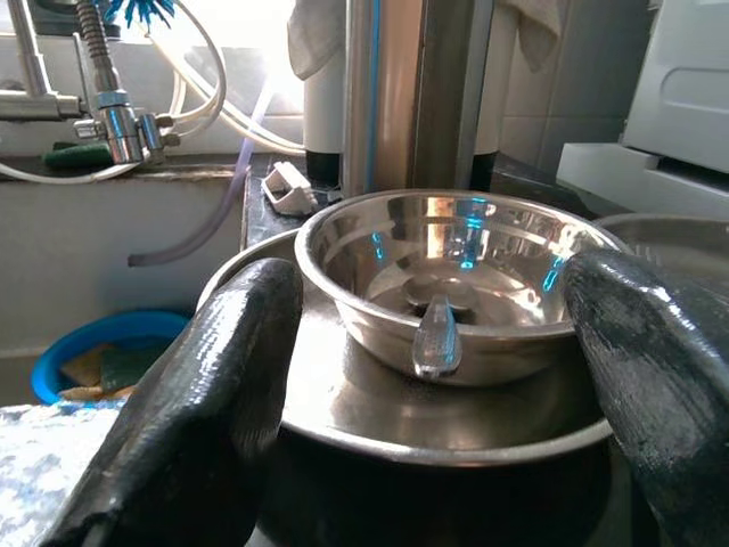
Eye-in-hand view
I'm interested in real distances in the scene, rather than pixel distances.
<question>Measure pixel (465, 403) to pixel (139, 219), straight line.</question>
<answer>about 44.9cm</answer>
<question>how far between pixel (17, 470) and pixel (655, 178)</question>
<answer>about 47.8cm</answer>
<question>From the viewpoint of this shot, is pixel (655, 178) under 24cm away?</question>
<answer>no</answer>
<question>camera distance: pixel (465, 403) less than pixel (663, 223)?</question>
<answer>yes</answer>
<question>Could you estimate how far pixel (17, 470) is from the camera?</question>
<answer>about 12.8cm</answer>
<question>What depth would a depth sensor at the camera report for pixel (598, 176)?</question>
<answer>about 46.7cm</answer>
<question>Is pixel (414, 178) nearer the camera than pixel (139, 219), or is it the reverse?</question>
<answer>pixel (414, 178)</answer>
